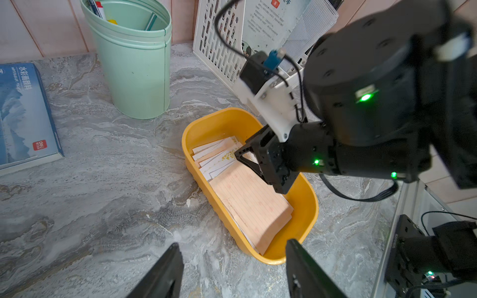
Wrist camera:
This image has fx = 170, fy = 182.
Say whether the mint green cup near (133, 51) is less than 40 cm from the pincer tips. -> Yep
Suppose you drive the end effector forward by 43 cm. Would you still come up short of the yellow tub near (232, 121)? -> Nope
